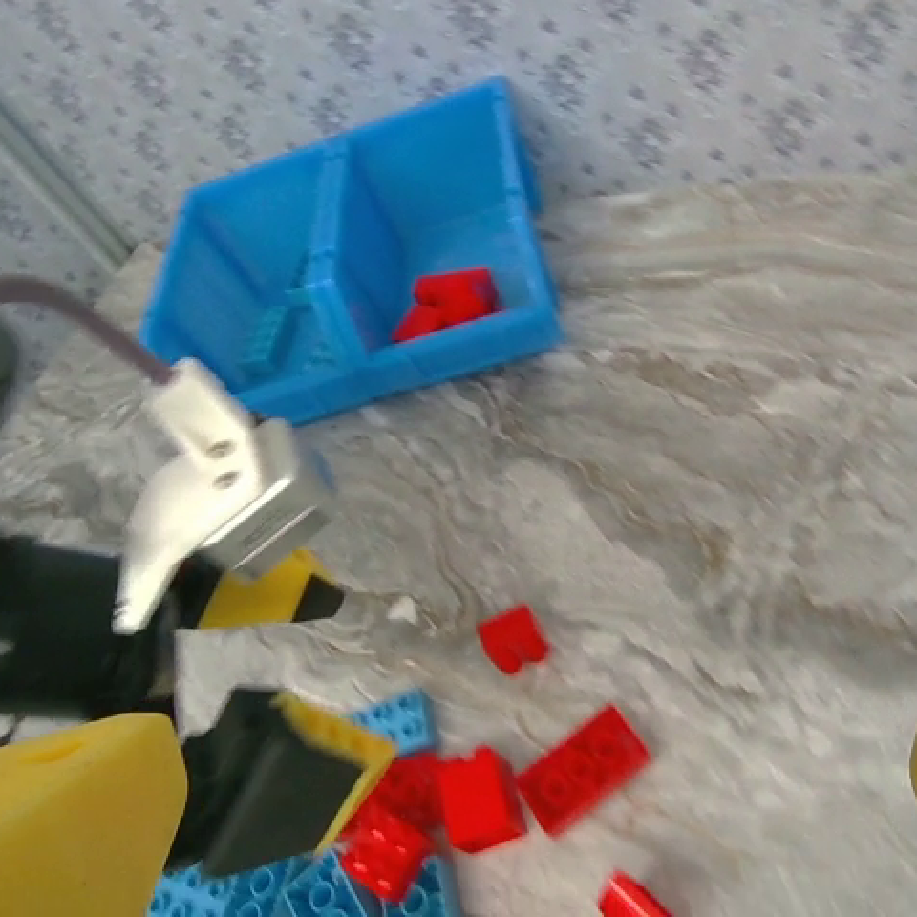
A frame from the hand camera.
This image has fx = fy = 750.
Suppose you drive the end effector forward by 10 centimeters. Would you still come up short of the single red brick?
Yes

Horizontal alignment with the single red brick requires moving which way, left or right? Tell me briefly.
Measured against the claw, the single red brick lies left.

